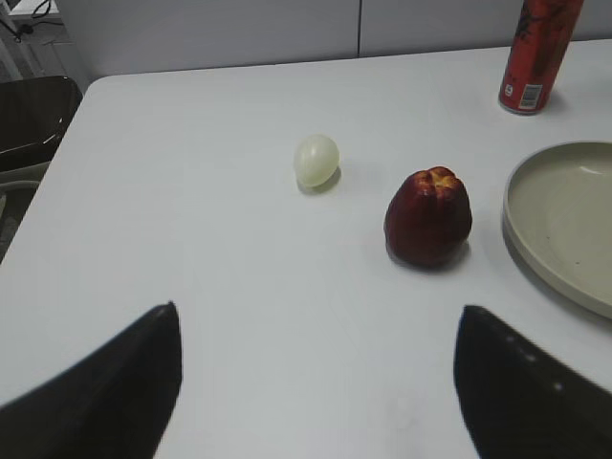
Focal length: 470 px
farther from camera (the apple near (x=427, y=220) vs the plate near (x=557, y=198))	The plate.
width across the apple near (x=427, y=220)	0.07 m.
